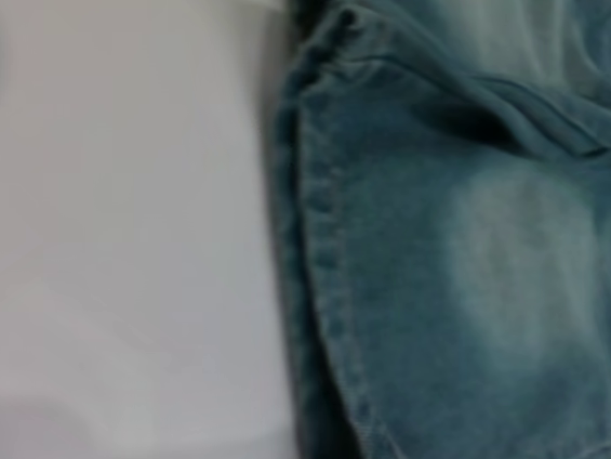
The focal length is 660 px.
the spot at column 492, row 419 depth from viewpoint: 23.1 cm.
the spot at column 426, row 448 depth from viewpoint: 19.7 cm.
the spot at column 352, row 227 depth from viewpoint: 18.8 cm.
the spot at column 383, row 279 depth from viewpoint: 19.6 cm.
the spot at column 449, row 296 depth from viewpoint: 22.5 cm.
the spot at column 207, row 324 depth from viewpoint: 14.8 cm.
